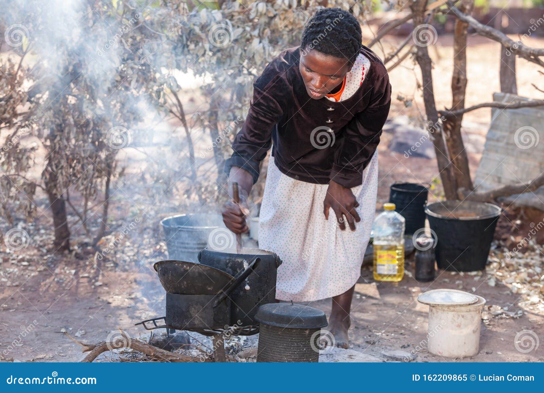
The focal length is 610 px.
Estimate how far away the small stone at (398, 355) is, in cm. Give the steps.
Edges: (381, 354), (415, 357)
True size ≈ 20.8 cm
Size in pixels = √((415 - 381)² + (357 - 354)²) = 34 px
Depth = focal length · true size / size in pixels = 610 · 20.8 / 34 = 373.2 cm
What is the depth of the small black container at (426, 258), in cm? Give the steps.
Edges: (425, 234), (424, 282)
True size ≈ 40.8 cm
Size in pixels = √((425 - 424)² + (282 - 234)²) = 48 px
Depth = focal length · true size / size in pixels = 610 · 40.8 / 48 = 518.5 cm
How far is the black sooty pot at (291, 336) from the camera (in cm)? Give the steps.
Edges: (255, 319), (327, 319)
True size ≈ 33.4 cm
Size in pixels = 327 - 255 = 72 px
Depth = focal length · true size / size in pixels = 610 · 33.4 / 72 = 283.0 cm
